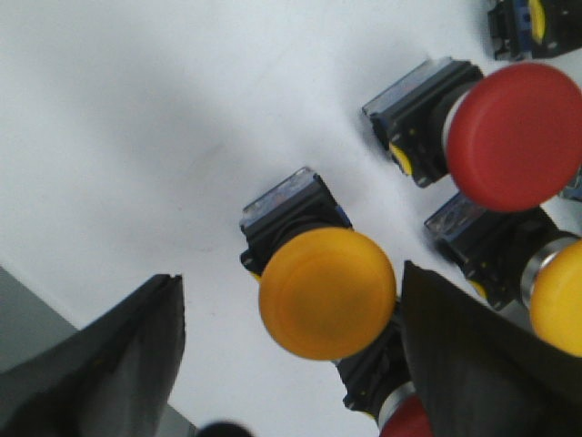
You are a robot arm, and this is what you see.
the yellow button at (328, 284), width
Use cm.
about 3.8 cm

How much distance separates the camera from the red button at (514, 147), in cm?
about 11.6 cm

Where along the depth axis is the yellow button at (328, 284), counting from the camera, in cm?
about 12.0 cm

